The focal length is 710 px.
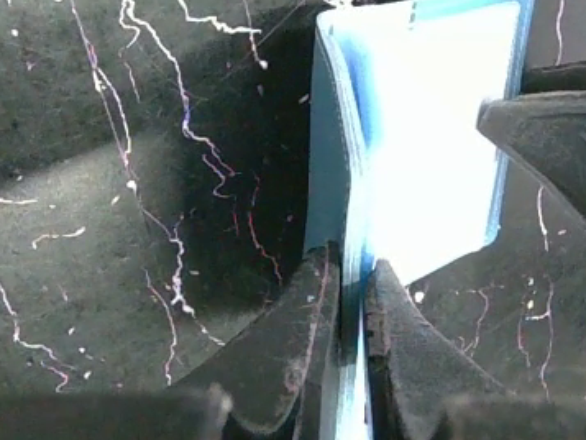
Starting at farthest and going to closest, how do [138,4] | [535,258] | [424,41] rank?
[535,258]
[424,41]
[138,4]

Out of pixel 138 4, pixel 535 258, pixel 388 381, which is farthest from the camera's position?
pixel 535 258

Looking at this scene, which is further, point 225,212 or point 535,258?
point 535,258

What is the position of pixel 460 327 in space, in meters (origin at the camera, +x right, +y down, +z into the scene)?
(0.071, 0.045, 0.297)

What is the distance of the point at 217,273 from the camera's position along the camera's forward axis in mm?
219

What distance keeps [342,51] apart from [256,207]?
0.223ft

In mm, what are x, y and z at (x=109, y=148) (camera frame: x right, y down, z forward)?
(-46, -18, 184)

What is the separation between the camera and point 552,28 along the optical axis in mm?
245

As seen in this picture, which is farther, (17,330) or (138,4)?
(17,330)

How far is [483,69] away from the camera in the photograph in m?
0.217

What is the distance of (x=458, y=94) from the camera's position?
0.215m

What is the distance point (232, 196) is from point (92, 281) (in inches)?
1.75

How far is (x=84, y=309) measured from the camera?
20.2 cm

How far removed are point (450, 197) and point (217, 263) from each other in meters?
0.082

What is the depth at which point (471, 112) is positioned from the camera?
0.735 ft

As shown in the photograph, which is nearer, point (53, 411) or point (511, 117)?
point (53, 411)

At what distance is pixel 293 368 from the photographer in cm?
8.5

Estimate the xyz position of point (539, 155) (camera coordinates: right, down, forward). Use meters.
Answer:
(0.078, -0.020, 0.218)

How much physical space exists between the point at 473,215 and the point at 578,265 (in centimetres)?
10.0

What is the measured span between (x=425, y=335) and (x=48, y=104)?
0.115 meters

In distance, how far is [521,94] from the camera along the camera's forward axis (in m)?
0.239

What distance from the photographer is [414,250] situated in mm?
242
